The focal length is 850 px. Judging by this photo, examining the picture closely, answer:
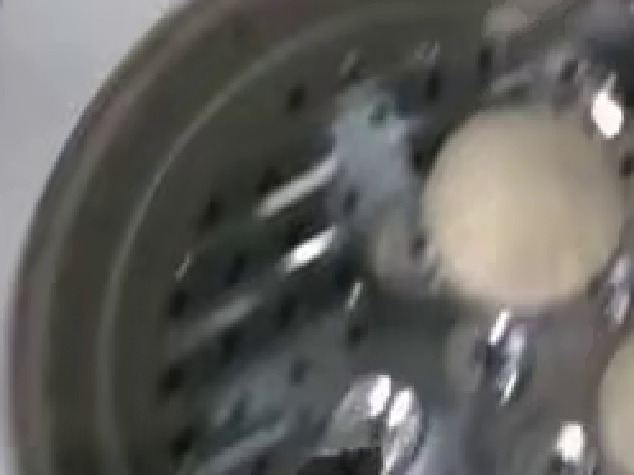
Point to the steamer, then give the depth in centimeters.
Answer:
(88, 330), 30.4 centimeters

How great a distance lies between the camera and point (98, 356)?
1.040 feet

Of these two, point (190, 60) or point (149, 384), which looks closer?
point (190, 60)

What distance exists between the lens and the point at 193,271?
1.089 feet

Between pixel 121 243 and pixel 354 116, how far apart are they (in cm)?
9.8

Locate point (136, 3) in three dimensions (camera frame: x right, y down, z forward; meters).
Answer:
(-0.098, -0.133, 0.522)

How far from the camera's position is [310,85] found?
340mm

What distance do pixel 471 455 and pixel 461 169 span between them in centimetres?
11.0

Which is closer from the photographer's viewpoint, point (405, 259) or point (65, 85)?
point (405, 259)

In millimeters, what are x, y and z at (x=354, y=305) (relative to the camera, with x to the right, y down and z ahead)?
(15, 26, 329)

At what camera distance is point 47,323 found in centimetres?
26.7

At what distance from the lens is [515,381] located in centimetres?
32.2

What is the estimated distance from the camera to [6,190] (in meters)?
0.505

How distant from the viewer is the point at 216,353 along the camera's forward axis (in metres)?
0.328

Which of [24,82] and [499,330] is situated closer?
[499,330]

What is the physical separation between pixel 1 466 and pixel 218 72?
269mm

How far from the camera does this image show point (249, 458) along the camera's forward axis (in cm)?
32.3

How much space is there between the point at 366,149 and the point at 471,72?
0.173 ft
